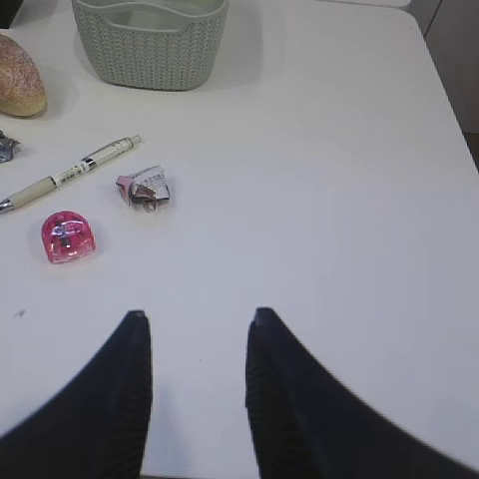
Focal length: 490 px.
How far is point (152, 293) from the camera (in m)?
0.371
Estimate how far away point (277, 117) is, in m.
0.506
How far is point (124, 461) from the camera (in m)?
0.073
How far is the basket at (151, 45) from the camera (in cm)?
48.6
